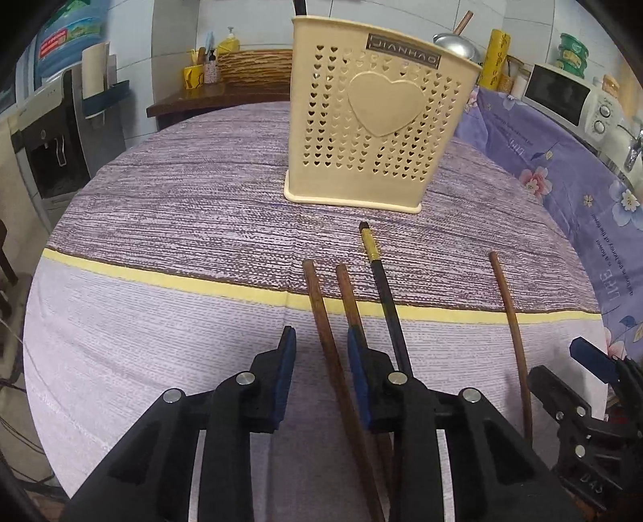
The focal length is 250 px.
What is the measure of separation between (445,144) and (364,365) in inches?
7.15

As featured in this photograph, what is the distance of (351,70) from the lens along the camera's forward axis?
4.77 inches

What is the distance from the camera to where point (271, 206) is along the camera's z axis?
0.656ft

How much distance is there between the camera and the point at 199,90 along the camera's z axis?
0.637 m

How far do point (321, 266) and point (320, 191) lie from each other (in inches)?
2.96

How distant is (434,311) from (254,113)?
1.474 feet

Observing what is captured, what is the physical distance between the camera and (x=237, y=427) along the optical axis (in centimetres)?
5.6

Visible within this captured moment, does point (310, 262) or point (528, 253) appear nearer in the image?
point (310, 262)

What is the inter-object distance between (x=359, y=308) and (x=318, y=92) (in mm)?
145

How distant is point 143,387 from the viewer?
0.312 feet

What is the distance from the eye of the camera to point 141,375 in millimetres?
99

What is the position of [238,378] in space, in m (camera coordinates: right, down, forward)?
(-0.030, 0.038, 0.077)

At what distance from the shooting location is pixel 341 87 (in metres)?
0.132

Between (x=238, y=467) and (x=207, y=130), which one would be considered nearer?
(x=238, y=467)

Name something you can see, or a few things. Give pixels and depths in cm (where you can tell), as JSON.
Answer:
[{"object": "gold band", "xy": [370, 245]}, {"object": "lilac striped cloth", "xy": [181, 224], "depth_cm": 17.5}, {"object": "cream utensil holder", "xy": [371, 120], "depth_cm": 15.1}]

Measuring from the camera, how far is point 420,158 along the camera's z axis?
7.04 inches

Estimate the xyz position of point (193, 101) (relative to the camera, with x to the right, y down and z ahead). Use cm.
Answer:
(-38.6, -50.5, 53.7)

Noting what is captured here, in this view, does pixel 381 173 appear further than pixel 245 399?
Yes
